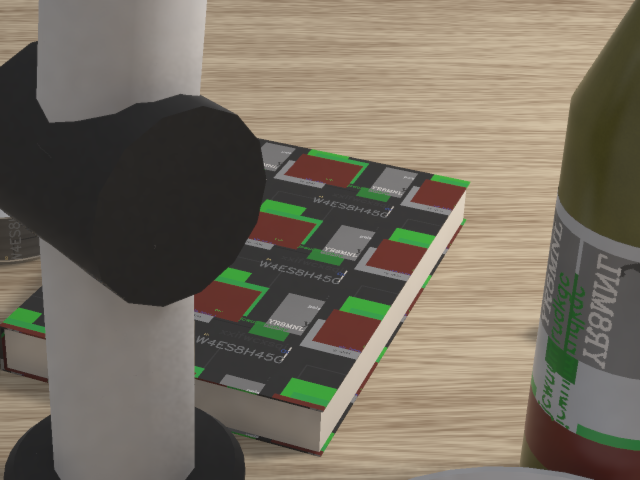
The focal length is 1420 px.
farther object (pixel [27, 32] | pixel [279, 342]) = pixel [27, 32]
camera depth of pixel [631, 457] = 21 inches
viewer distance to pixel [550, 166] = 35 inches
